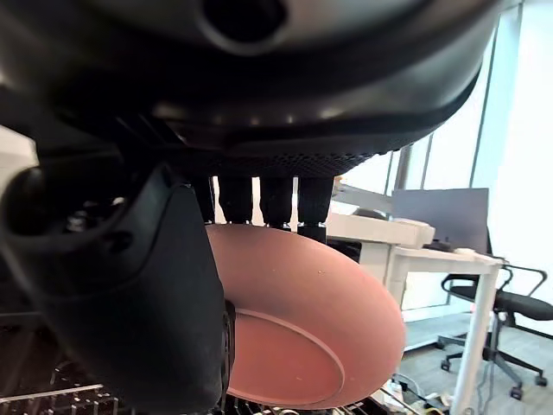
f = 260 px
Depth comparison between the point at (x=198, y=109) and the point at (x=56, y=387): which is farther? Answer in a sentence. Seen from the camera, of the point at (x=198, y=109) and the point at (x=56, y=387) the further one is the point at (x=56, y=387).
In terms of distance to the camera, which is greater: the point at (x=206, y=278) or the point at (x=377, y=341)? Answer in a sentence. Of the two, the point at (x=206, y=278) and the point at (x=377, y=341), the farther is the point at (x=377, y=341).
In the actual world, the point at (x=284, y=359) is how far from the point at (x=377, y=341)? No need to be exact. Answer in a sentence. The 3D distance between the point at (x=284, y=359) and the point at (x=377, y=341) comes to 5 centimeters.
Can you measure the point at (x=468, y=371) to the point at (x=198, y=109)? No need to be exact. Reply in plain English. Straight-line distance, the point at (x=468, y=371) to the point at (x=198, y=109): 129 centimeters.
Of the point at (x=284, y=359) and the point at (x=468, y=371), which is a longer way from the camera? Answer in a sentence. Ranking the point at (x=284, y=359) and the point at (x=468, y=371) by depth, the farther comes out as the point at (x=468, y=371).
